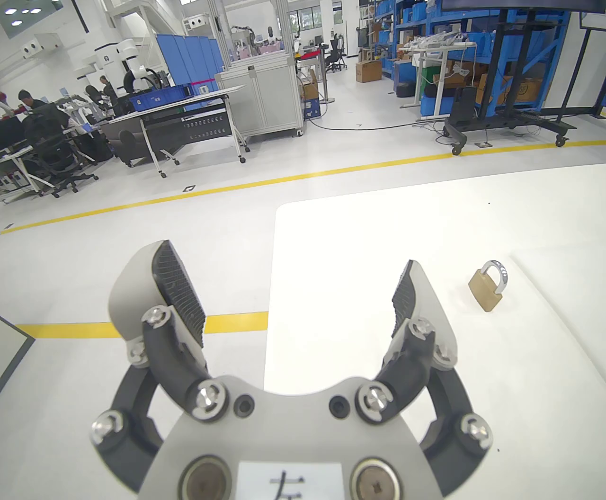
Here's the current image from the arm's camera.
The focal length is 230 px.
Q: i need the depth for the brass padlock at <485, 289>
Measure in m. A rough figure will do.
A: 0.27 m
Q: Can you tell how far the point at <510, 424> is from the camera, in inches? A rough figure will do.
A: 8 in
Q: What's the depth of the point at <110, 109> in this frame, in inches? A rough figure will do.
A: 113 in
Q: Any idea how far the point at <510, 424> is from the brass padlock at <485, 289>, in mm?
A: 143 mm
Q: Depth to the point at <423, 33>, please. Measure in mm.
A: 3110 mm
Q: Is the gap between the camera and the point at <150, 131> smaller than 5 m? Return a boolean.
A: true
